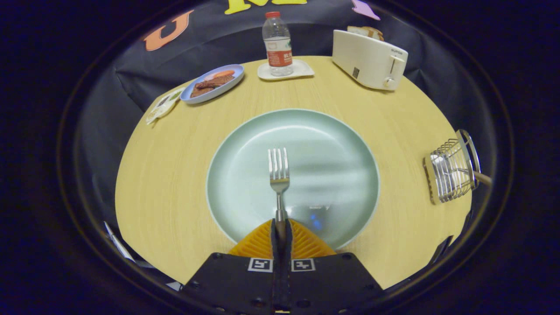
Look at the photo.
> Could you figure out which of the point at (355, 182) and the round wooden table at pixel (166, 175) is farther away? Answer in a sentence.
It's the round wooden table at pixel (166, 175).
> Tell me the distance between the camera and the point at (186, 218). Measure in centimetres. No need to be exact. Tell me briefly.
Depth: 16 cm.
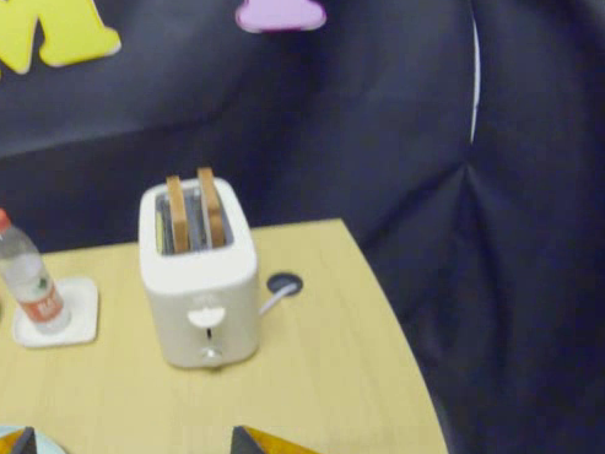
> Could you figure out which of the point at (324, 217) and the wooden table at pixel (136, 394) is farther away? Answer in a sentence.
It's the point at (324, 217).
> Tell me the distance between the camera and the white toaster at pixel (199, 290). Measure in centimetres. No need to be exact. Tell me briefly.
Depth: 37 cm.
